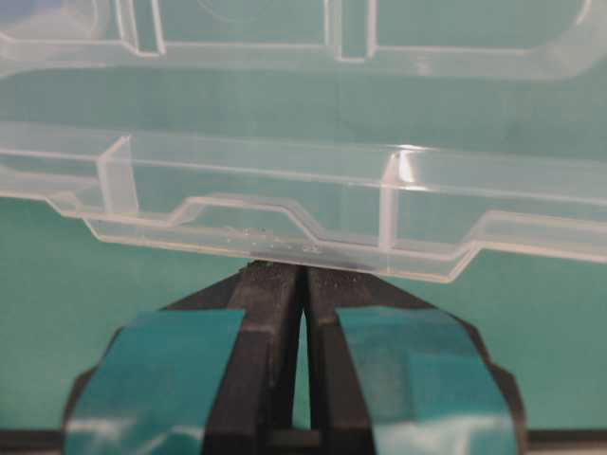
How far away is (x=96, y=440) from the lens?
0.206 feet

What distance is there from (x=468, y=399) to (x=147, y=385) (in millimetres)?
36

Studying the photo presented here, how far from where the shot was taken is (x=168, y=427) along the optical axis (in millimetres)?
63

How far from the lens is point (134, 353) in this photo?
77 mm

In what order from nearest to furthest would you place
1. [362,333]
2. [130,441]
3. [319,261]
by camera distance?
[130,441] → [362,333] → [319,261]

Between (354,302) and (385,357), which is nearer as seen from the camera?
(385,357)

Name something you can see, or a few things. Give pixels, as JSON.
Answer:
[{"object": "lid", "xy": [284, 180]}]

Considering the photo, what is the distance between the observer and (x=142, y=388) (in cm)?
6.9

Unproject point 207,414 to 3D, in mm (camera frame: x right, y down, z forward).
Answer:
(-9, 21, 65)

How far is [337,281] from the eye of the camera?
0.110 meters

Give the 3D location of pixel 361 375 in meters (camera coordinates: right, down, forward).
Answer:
(0.008, 0.018, 0.073)

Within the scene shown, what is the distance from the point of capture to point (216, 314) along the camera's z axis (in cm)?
8.9

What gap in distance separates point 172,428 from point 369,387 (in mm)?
23

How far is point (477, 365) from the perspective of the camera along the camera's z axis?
0.242 ft

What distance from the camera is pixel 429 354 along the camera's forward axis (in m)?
0.077

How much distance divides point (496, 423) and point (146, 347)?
0.142 feet

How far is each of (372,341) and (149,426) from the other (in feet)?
0.103

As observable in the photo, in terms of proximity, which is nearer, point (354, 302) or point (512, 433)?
point (512, 433)
